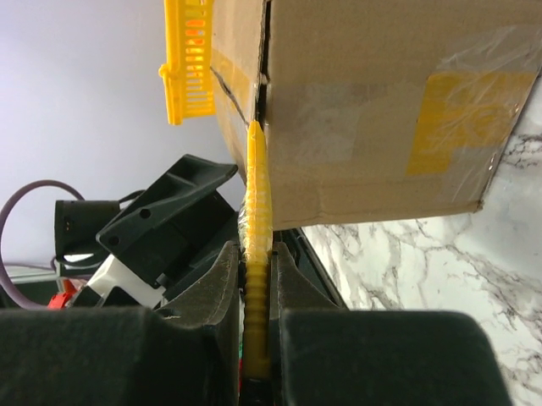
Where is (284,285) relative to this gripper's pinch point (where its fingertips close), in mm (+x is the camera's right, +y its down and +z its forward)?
(9, 3, -55)

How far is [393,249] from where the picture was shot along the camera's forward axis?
1.218ft

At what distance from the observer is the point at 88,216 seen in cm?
31.9

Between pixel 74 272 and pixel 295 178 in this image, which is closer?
pixel 295 178

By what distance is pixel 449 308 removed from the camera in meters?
0.294

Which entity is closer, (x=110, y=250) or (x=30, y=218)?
(x=110, y=250)

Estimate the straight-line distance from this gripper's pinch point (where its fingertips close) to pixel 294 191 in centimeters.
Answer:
6.2

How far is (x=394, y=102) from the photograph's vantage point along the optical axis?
0.618 ft

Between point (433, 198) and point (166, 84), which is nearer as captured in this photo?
point (433, 198)

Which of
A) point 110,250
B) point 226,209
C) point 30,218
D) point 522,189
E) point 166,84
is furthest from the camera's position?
point 30,218

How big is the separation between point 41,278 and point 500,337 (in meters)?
1.020

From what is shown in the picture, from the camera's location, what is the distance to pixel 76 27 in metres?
0.710

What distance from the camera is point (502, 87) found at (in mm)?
204

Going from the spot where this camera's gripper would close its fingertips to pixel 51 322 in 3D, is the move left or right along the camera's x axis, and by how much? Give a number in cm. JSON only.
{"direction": "left", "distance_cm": 1.7}

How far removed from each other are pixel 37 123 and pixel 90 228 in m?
0.637

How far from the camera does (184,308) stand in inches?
3.06

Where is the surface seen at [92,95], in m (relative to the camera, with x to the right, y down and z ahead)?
(-0.428, -0.260, 0.780)

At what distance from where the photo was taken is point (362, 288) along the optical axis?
44.1 centimetres

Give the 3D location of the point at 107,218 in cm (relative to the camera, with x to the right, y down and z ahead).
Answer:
(-16.4, 1.4, 32.7)

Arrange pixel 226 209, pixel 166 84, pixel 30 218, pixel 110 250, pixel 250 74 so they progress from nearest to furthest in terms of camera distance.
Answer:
pixel 250 74 → pixel 110 250 → pixel 226 209 → pixel 166 84 → pixel 30 218

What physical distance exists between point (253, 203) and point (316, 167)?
0.073 metres

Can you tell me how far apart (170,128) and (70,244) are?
24.03 inches

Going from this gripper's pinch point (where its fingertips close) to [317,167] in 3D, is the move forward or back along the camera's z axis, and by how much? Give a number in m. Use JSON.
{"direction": "forward", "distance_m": 0.047}

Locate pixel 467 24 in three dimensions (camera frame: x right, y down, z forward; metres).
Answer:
(0.105, -0.098, 0.177)

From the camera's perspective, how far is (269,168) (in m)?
0.190

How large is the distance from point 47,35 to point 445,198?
0.844 m

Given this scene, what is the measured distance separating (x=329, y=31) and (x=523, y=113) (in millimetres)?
156
